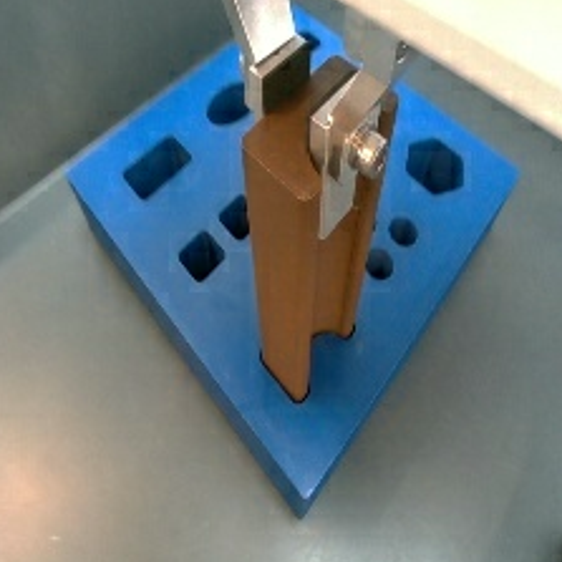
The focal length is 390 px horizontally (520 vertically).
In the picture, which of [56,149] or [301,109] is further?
[56,149]

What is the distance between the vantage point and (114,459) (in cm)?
24.1

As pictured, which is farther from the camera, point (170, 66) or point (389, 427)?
point (170, 66)

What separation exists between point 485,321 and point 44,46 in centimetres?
36.7

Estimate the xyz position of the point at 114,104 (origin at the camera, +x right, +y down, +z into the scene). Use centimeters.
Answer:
(-15.2, -12.1, 35.6)

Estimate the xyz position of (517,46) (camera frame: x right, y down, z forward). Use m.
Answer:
(0.040, -0.030, 0.065)

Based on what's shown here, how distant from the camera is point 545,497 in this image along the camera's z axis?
0.24m

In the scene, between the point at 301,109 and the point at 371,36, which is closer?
the point at 371,36

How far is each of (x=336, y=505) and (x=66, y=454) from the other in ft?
0.54

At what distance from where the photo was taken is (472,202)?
26.3 cm

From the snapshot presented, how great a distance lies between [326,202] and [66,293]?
0.24 meters

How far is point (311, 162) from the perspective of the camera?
11.7cm

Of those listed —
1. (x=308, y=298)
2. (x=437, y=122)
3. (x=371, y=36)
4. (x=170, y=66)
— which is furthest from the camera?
(x=170, y=66)

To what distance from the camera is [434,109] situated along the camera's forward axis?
30.0 centimetres

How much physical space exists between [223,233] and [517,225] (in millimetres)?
243

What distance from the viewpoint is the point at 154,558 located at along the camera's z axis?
22.0 centimetres

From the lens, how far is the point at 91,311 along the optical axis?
28.2 cm

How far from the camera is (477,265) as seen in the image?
0.30 m

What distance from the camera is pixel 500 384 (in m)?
0.27

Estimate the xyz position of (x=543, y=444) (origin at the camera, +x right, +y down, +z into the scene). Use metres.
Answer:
(0.167, 0.078, 0.249)

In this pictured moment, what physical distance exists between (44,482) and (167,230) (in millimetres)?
135

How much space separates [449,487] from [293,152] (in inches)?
7.78

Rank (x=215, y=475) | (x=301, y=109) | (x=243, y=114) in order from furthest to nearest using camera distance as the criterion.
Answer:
(x=243, y=114)
(x=215, y=475)
(x=301, y=109)
